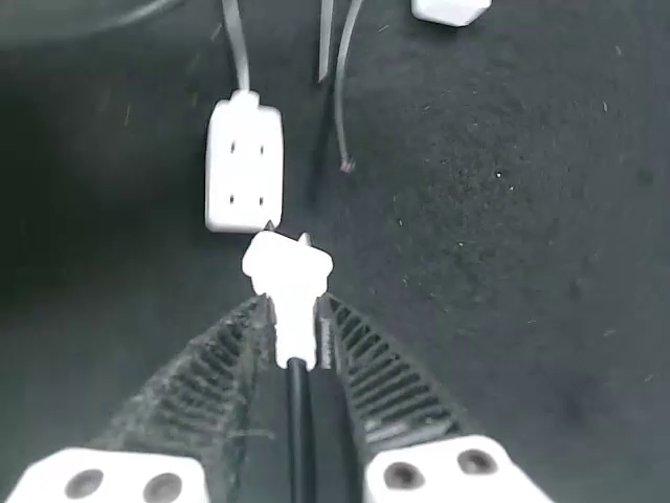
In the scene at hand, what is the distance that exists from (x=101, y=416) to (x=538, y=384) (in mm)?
221

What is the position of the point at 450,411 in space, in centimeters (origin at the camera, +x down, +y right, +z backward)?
(3.1, 2.2, -8.8)

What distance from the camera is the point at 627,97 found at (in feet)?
0.942

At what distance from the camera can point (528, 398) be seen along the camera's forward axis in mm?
263

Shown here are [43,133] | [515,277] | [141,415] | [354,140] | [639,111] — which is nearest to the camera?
[141,415]

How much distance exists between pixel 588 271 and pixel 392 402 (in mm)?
233

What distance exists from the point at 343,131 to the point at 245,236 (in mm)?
69

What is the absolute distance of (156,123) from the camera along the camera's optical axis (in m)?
0.201

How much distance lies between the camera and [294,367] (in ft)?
0.396

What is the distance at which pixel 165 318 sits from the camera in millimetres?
203

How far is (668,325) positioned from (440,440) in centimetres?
29.2

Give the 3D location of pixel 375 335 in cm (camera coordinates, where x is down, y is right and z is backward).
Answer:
(2.1, 1.1, -11.1)

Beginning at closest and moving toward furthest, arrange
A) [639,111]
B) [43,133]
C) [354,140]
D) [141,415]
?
[141,415] → [43,133] → [354,140] → [639,111]

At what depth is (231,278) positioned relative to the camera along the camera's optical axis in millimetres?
211

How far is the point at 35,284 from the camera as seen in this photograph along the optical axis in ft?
0.613

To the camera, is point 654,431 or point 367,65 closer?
point 367,65

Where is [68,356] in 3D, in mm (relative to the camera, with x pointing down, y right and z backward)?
(45, -104, -191)

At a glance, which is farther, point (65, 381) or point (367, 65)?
point (367, 65)

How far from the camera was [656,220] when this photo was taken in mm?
295

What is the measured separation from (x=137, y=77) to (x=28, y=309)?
0.337 ft

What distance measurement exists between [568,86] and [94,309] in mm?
271

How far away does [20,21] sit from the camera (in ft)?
0.605

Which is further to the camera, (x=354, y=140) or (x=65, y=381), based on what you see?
(x=354, y=140)
